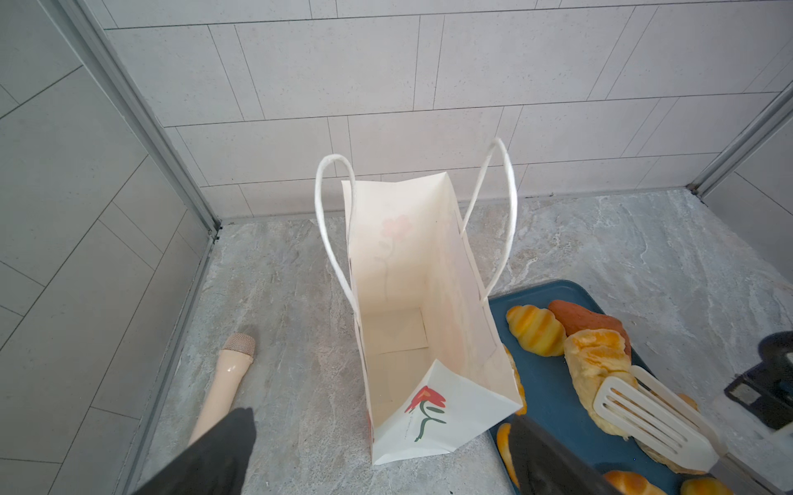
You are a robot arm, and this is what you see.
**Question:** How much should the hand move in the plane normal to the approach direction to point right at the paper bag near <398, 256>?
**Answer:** Go 25 mm right and 72 mm down.

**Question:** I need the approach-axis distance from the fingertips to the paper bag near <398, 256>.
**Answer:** Around 274 mm forward.

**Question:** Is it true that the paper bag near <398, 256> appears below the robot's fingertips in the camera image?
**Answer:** No.

